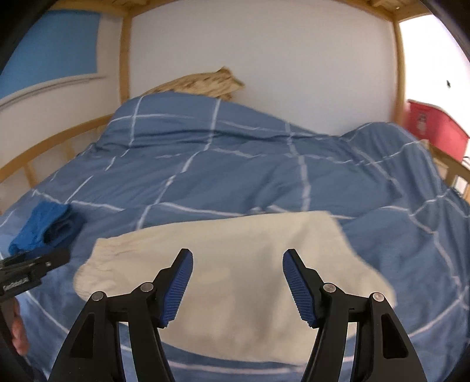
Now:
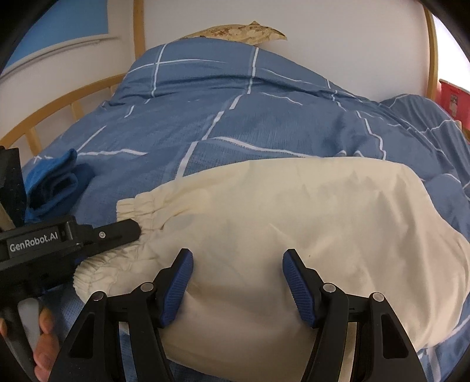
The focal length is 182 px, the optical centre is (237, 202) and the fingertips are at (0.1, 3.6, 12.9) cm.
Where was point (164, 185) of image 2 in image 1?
[125, 234]
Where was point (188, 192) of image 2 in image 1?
[138, 240]
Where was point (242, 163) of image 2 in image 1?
[170, 226]
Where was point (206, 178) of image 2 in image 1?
[148, 232]
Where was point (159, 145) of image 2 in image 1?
[127, 204]
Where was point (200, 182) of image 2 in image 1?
[145, 234]
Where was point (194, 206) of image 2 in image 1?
[137, 249]
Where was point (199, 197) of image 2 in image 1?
[141, 244]
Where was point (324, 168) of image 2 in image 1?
[226, 227]
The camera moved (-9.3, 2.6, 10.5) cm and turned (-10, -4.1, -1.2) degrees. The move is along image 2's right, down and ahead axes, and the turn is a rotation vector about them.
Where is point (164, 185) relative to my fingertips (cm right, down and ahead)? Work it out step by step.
Same point in image 1: (125, 234)
Lens distortion: too large to triangulate
Estimated depth ≈ 16.4 cm
Right of the camera ≈ -7.1 cm
Down from the camera ≈ -1.6 cm
Offset = (right, down, depth) - fingertips = (-7.1, -1.6, 16.4) - (0.1, 3.6, 12.9) = (-7.2, -5.2, 3.5) cm
Between the fingers? no
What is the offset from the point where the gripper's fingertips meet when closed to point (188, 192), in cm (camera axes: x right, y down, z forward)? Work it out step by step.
Same point in image 1: (138, 240)
Lens distortion: too large to triangulate
Estimated depth ≈ 16.0 cm
Right of the camera = (x - centre x) · depth / focal length = (188 - 237) · 16.0 / 182 = -4.3 cm
Down from the camera = (y - centre y) · depth / focal length = (192 - 202) · 16.0 / 182 = -0.9 cm
Offset = (right, down, depth) - fingertips = (-4.3, -0.9, 16.0) - (0.1, 3.6, 12.9) = (-4.4, -4.5, 3.1) cm
Between the fingers? no
